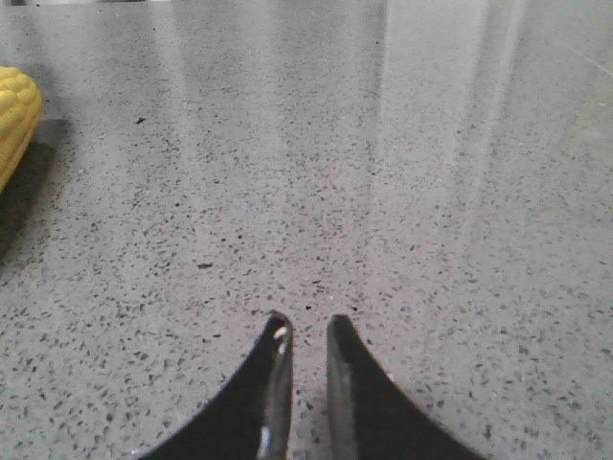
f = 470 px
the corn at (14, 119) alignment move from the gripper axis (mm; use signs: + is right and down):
-148, -35
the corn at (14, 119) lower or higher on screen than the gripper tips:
higher
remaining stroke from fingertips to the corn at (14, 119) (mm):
145
